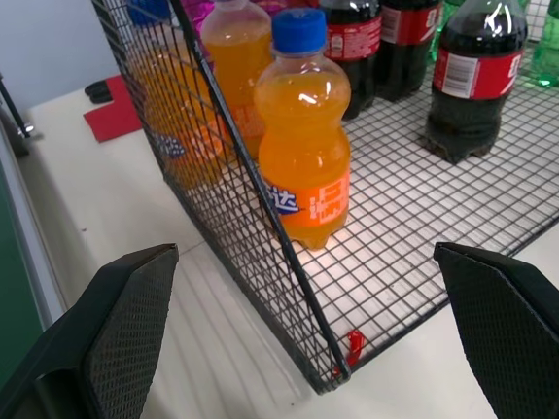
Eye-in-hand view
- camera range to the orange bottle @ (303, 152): 22.8 centimeters
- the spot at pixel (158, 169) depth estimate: 38.4 centimeters
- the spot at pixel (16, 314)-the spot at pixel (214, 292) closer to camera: the spot at pixel (16, 314)
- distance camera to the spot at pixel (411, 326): 23.3 centimeters
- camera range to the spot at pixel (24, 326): 17.9 centimeters
